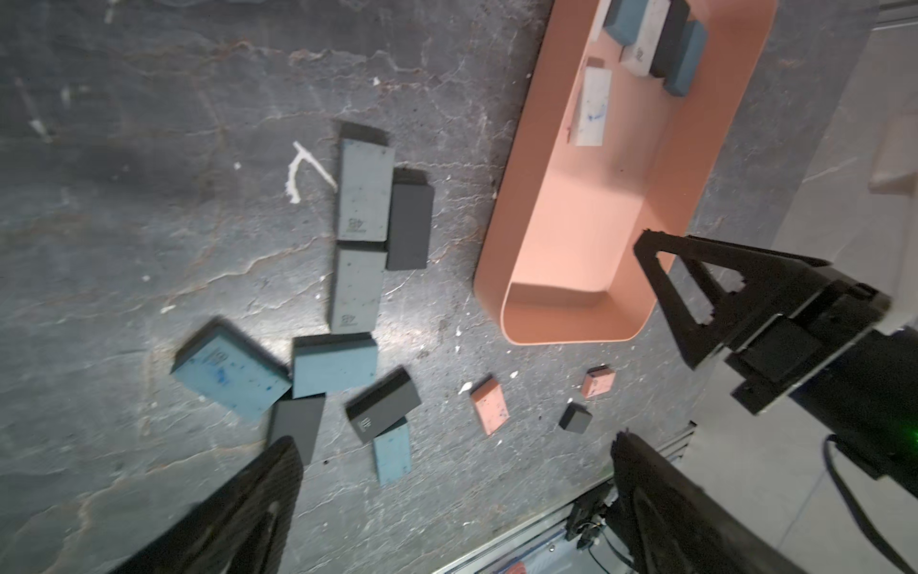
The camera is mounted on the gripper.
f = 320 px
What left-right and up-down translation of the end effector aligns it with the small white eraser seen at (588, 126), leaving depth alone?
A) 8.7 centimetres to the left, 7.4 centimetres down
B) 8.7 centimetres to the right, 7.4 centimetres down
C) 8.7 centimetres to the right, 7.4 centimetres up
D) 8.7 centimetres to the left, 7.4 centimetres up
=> C
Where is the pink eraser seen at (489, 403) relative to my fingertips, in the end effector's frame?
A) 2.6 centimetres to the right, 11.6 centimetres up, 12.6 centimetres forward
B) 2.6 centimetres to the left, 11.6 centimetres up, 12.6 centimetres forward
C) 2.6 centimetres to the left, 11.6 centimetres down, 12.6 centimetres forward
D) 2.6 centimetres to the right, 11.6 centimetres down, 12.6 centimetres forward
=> D
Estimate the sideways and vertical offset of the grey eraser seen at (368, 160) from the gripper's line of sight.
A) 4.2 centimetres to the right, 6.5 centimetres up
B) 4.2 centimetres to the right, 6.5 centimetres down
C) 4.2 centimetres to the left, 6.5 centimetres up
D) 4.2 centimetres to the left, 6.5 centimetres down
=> C
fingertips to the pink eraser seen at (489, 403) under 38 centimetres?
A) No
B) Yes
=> B
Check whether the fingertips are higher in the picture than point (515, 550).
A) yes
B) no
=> A
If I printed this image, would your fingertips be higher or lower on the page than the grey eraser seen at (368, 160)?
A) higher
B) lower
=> B
